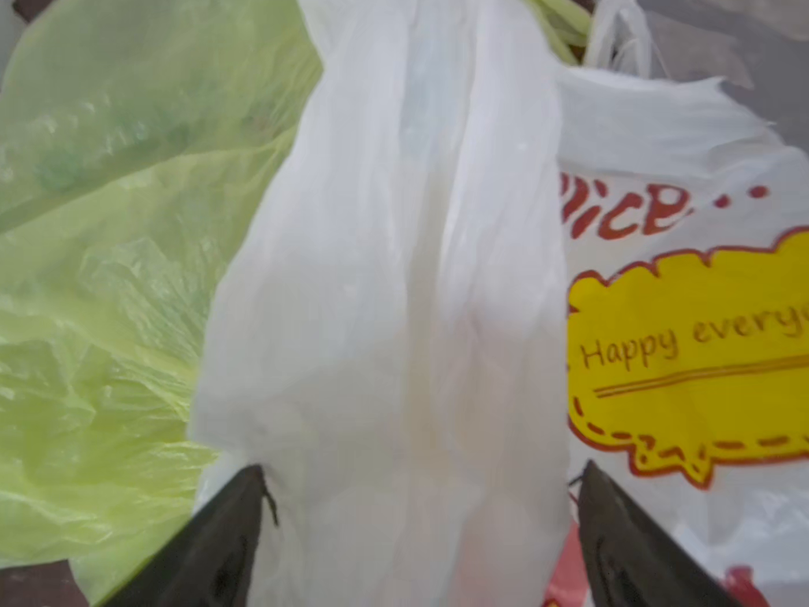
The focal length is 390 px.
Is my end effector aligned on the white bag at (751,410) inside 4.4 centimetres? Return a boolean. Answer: False
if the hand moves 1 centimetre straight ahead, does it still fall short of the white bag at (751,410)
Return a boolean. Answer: True
